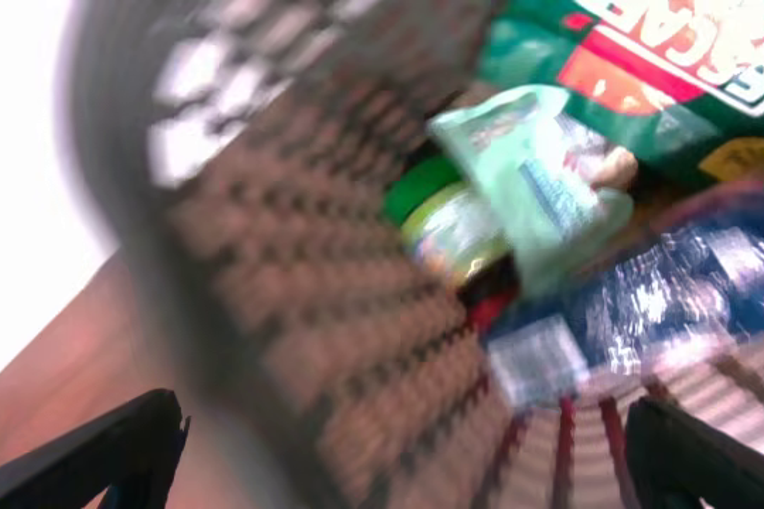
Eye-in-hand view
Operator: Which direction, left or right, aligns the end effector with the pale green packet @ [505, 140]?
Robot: right
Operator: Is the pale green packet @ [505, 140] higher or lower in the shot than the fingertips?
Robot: higher
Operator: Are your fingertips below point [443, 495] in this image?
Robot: no
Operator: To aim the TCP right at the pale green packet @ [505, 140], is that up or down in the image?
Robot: up
